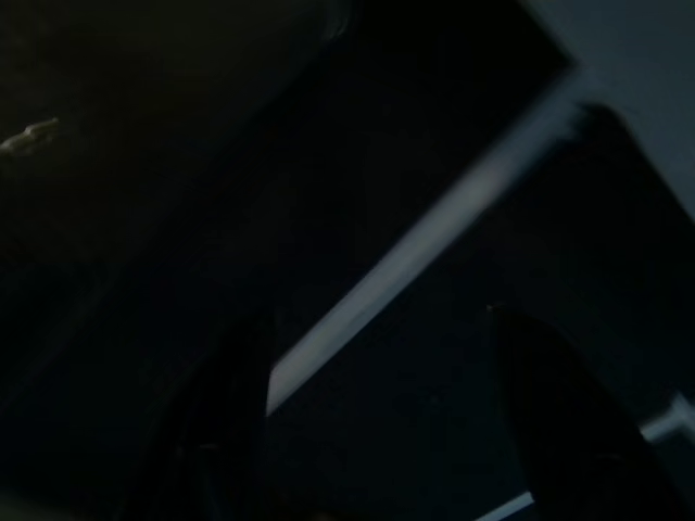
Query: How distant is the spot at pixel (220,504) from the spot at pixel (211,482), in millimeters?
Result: 4
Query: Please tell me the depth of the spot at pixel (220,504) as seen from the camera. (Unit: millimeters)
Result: 66
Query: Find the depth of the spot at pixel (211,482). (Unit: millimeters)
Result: 65
